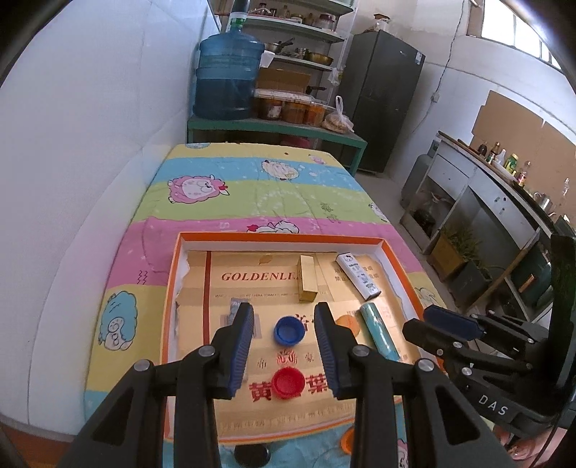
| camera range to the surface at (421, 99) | 1.481 m |
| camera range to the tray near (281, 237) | 0.286 m |
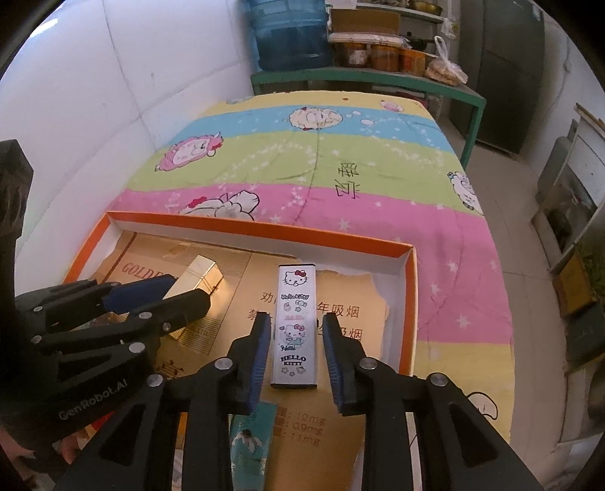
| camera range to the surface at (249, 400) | 0.064 m |
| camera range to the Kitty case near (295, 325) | 0.128 m |
